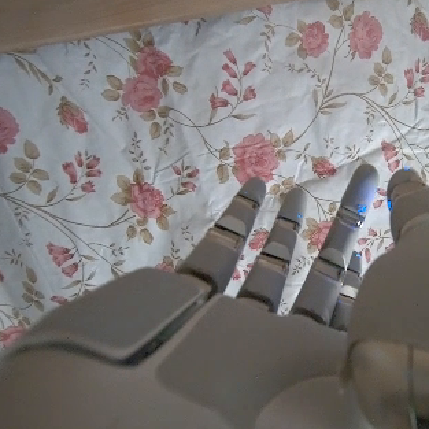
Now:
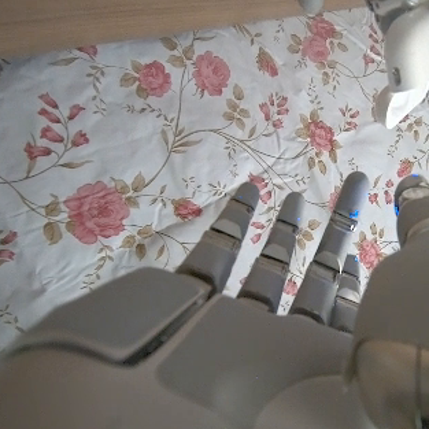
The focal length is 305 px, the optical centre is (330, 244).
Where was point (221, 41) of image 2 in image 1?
[379, 0]
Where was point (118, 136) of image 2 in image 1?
[278, 93]
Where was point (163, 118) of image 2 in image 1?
[316, 79]
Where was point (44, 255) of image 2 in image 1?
[215, 191]
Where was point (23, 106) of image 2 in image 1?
[212, 60]
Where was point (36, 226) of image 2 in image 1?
[212, 166]
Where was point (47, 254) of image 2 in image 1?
[217, 190]
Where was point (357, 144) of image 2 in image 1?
out of view
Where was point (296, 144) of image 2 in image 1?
out of view
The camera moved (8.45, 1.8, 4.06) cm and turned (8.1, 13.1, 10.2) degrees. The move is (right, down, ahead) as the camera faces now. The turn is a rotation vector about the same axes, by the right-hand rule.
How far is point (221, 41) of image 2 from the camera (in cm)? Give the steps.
Match in image 1: (379, 0)
Lens distortion: small, but non-square pixels can throw off triangulation
Depth ≈ 52.2 cm
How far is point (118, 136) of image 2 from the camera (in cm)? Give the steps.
Match in image 1: (278, 93)
Lens distortion: small, but non-square pixels can throw off triangulation
Depth ≈ 46.7 cm
